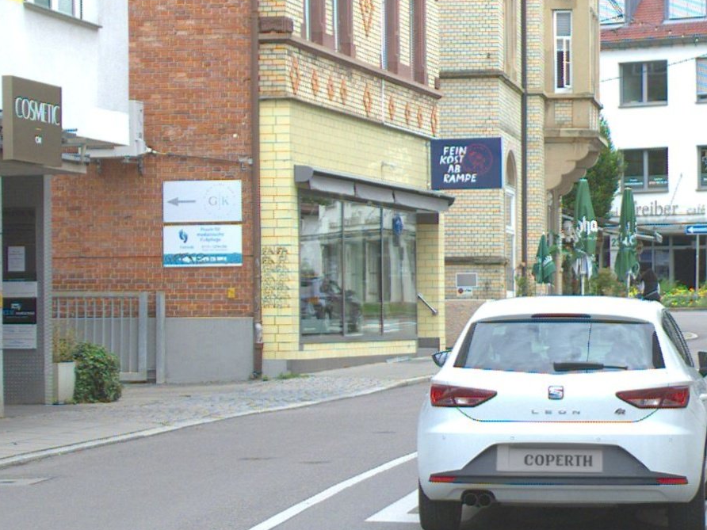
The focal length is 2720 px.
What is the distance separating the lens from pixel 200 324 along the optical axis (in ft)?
131

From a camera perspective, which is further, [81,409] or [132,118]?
[132,118]

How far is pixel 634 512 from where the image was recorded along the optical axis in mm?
15334

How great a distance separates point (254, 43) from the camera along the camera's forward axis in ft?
131

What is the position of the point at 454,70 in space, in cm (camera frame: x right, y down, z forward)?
(181, -348, 4887)

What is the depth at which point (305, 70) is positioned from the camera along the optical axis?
39800 mm

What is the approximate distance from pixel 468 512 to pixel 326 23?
25.4 m

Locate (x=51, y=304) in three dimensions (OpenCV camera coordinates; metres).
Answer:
(-3.63, 0.48, 32.88)

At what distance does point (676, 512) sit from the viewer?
1531 cm

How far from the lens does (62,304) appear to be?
32.9m

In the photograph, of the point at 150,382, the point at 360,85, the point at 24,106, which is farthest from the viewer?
the point at 360,85

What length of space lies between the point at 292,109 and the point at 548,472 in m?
24.8

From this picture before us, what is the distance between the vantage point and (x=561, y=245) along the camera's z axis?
59.7m

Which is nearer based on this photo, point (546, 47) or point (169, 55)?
point (169, 55)

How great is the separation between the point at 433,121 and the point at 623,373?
105 ft

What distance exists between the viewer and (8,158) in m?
26.8

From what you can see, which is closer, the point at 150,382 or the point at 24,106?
the point at 24,106

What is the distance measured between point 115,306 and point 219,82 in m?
3.64

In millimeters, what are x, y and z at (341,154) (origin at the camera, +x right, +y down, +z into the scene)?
(-181, -1674, 41216)

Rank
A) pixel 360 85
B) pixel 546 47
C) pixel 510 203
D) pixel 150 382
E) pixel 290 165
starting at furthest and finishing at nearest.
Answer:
pixel 546 47
pixel 510 203
pixel 360 85
pixel 290 165
pixel 150 382

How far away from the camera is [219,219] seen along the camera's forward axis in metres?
40.1

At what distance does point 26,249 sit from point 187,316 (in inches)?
432

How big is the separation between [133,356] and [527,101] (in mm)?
22823
